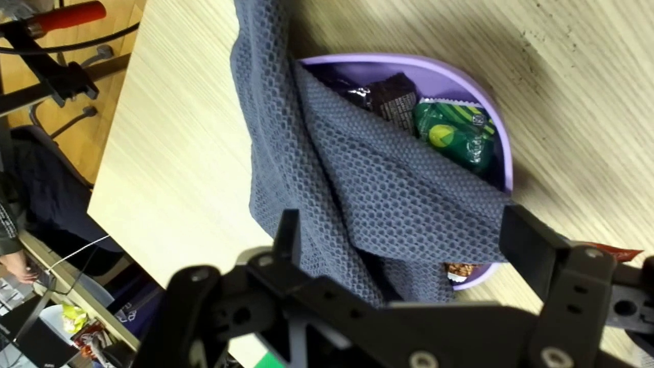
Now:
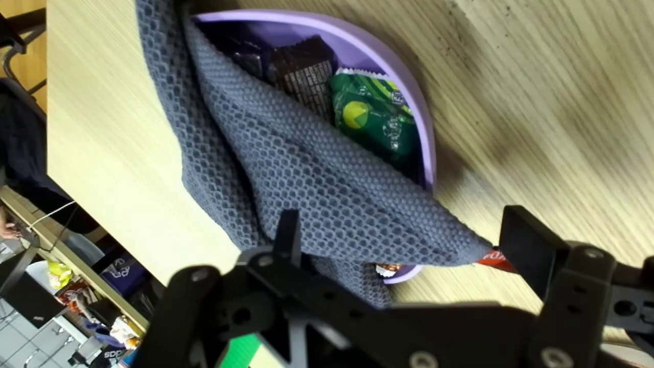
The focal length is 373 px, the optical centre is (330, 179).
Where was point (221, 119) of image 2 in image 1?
[322, 144]
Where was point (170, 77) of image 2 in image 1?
[285, 110]
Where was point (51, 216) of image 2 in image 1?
[67, 260]
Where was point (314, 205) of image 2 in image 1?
[407, 213]
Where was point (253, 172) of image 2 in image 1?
[346, 189]
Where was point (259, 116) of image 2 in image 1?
[361, 139]
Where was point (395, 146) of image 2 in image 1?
[477, 160]
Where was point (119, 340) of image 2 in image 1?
out of view
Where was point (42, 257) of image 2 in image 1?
[54, 302]
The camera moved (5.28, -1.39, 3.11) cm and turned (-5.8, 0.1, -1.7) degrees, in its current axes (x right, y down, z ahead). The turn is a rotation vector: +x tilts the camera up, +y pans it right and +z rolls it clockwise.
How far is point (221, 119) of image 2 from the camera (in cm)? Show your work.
Same point in image 1: (322, 144)
Lens distortion: small
With the camera's turn undone = (322, 144) rotated by (5.8, -0.1, 1.7) degrees = (323, 105)
Shift in x = 323 - 221 = 102 px
Pixels from centre = 323 - 330 = -7 px
Depth = (focal length * move right - pixels from centre * move ahead) / shift = (373 * 5.28 - (-7) * 3.11) / 102 = (1969.44 - (-21.77)) / 102 = 1991.21 / 102 = 19.5 cm
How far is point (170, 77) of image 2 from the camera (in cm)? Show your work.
Same point in image 1: (285, 110)
Lens distortion: small
With the camera's turn undone = (285, 110) rotated by (5.8, -0.1, 1.7) degrees = (286, 69)
Shift in x = 286 - 170 = 116 px
Pixels from centre = 286 - 330 = -44 px
Depth = (focal length * move right - pixels from centre * move ahead) / shift = (373 * 5.28 - (-44) * 3.11) / 116 = (1969.44 - (-136.84)) / 116 = 2106.28 / 116 = 18.2 cm
